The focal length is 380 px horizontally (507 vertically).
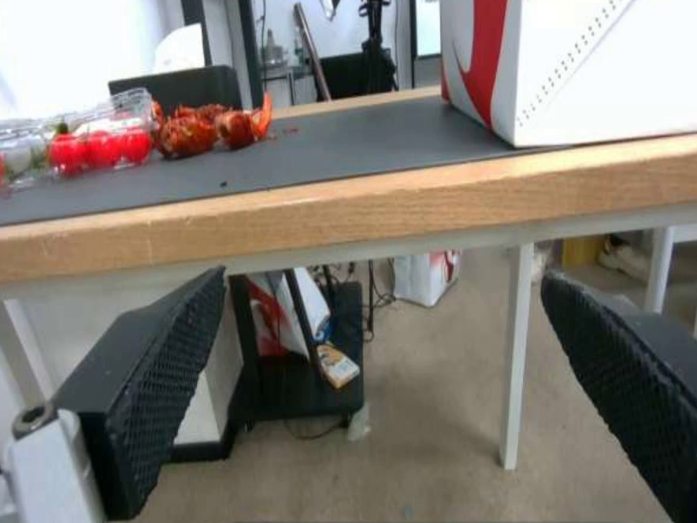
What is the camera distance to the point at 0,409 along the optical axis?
1.090 meters

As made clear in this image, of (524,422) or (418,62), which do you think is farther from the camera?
(418,62)

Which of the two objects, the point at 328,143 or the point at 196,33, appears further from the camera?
the point at 196,33

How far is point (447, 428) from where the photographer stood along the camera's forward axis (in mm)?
1152

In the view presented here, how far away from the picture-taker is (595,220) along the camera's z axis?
8.20 inches

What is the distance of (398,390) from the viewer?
1.304 meters

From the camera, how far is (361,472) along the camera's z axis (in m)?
1.070

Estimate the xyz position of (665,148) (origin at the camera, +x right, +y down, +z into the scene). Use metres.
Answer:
(0.168, -0.045, 0.201)

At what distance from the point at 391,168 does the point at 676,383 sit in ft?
0.599

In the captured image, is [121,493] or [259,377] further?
[259,377]

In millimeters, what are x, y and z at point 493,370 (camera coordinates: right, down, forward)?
(506, 287, 1331)

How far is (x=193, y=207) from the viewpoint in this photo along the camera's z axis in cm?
23.2

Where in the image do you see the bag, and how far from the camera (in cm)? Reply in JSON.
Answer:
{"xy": [599, 57], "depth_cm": 21.2}

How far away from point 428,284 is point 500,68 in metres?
1.446

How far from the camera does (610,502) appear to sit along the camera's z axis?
0.923m

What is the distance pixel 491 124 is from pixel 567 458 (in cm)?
102.6

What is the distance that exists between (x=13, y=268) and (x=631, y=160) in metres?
0.352

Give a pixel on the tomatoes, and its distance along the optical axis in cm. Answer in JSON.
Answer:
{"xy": [89, 146], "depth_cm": 37.0}

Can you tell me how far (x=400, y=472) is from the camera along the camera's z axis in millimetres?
1058
